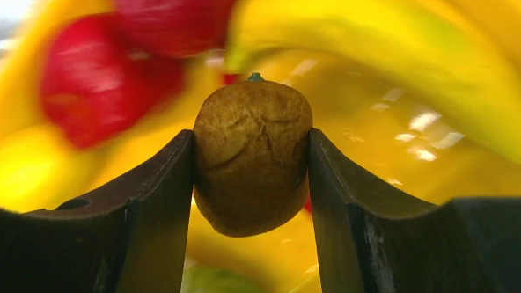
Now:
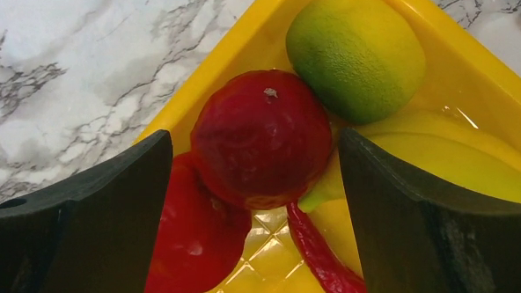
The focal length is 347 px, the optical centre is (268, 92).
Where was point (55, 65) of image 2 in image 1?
out of view
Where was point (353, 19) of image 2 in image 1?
out of view
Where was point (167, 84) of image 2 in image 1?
out of view
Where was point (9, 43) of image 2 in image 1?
out of view
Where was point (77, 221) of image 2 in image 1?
on the gripper
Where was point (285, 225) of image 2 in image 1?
hidden
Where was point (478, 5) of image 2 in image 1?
out of view
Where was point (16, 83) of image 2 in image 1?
out of view
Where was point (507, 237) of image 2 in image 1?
on the gripper
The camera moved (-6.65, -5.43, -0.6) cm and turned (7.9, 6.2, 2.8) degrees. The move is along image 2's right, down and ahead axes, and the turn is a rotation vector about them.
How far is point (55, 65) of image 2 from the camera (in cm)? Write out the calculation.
Match in image 1: out of view, so can't triangulate
Depth ≈ 25.4 cm
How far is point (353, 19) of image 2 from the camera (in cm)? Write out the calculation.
Match in image 1: out of view, so can't triangulate
Depth ≈ 15.9 cm
